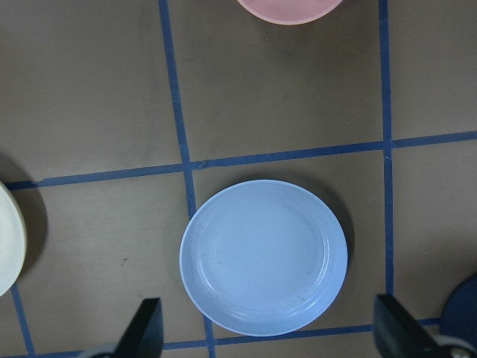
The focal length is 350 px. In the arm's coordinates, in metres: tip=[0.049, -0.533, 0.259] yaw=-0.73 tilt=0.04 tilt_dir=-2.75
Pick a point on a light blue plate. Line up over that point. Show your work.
Light blue plate: at (264, 259)
Spot straight below the gripper: (254, 197)
Gap right in the picture ≈ 0.011 m
Gap up in the picture ≈ -0.080 m
Picture right, in the arm's axes = (cos(yaw), sin(yaw)) = (cos(-0.73), sin(-0.73)) = (0.745, -0.667)
Picture up, in the arm's axes = (-sin(yaw), cos(yaw)) = (0.667, 0.745)
Move = gap right × picture right + gap up × picture up = 0.011 × (0.745, -0.667) + (-0.080) × (0.667, 0.745) = (-0.045, -0.067) m
Target = tip + move = (0.049, -0.533) + (-0.045, -0.067) = (0.004, -0.600) m
Length of the move = √((-0.045)² + (-0.067)²) = 0.081 m
Lined up to begin with (within 0.02 m)? 0.081 ≥ 0.02, so no
